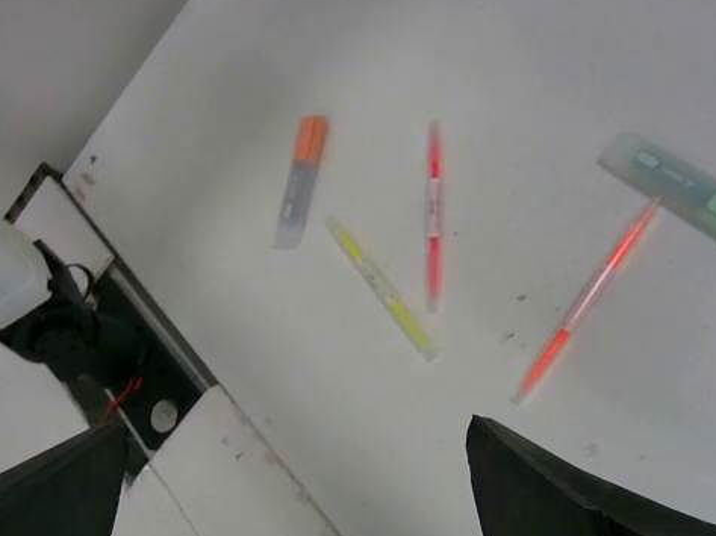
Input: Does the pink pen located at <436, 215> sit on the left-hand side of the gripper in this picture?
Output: no
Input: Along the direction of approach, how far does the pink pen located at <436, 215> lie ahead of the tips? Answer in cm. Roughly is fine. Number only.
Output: 28
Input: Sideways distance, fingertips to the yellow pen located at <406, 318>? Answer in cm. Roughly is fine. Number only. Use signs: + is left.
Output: -7
